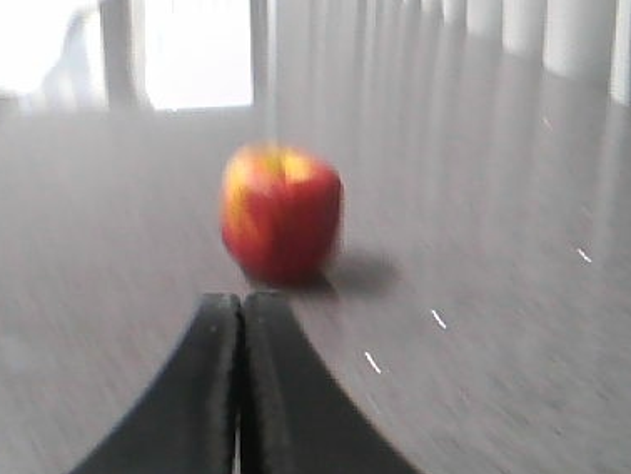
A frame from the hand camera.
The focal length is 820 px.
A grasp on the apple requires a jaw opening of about 7 centimeters.
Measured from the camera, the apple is 45 centimeters away.
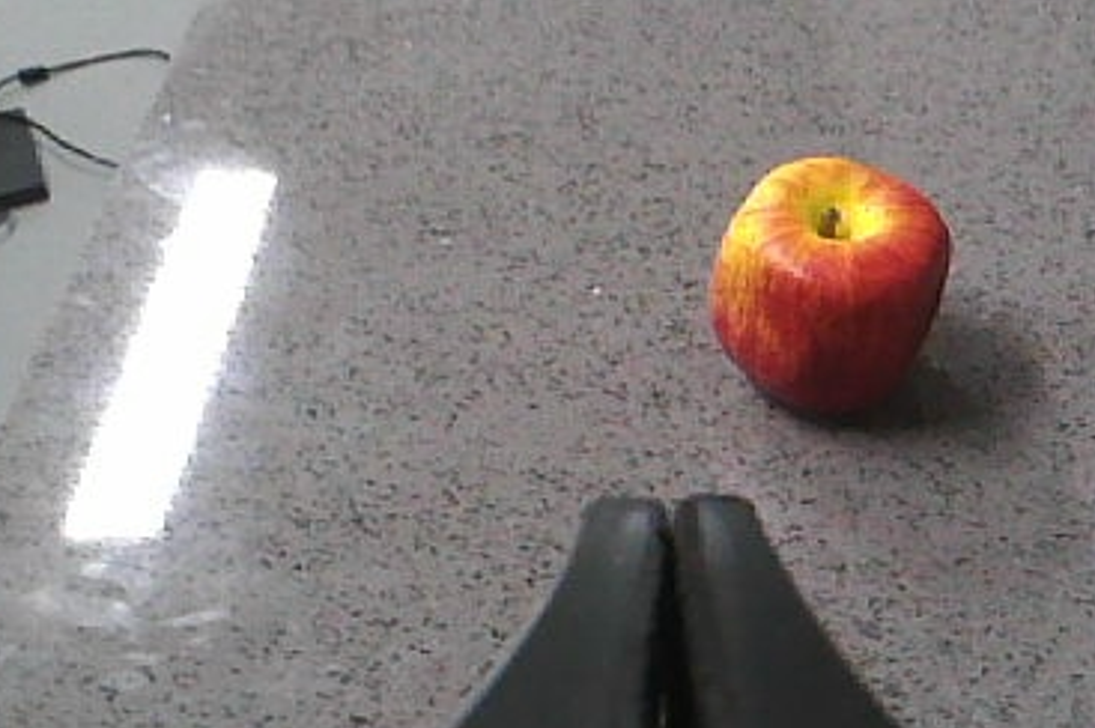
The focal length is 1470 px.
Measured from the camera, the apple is 42 centimeters away.
